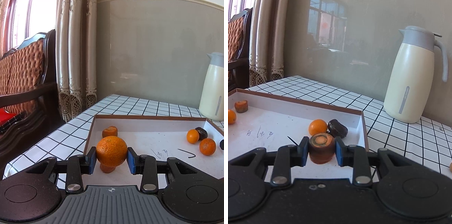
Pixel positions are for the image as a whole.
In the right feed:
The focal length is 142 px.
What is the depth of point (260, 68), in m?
0.643
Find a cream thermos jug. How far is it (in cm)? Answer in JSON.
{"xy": [414, 76], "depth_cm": 31.0}
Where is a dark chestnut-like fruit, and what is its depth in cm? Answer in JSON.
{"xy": [337, 128], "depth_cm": 26.3}
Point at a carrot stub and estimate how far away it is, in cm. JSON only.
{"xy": [321, 146], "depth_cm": 12.5}
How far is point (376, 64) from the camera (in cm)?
48.6
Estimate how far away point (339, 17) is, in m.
0.500
